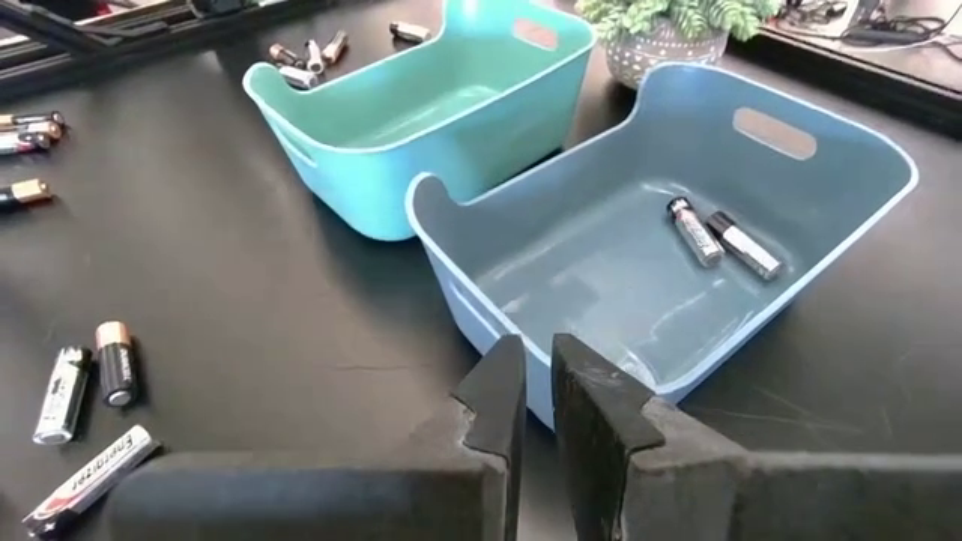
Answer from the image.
The vertical direction in the picture that takes the silver battery at [696, 235] to the dark battery at [114, 343] is down.
To reach the silver battery at [696, 235], the dark battery at [114, 343] would have to move horizontally in the image, toward the right.
Taking the silvery battery at [71, 367] as reference, the silver battery at [696, 235] appears on the right side in the photo.
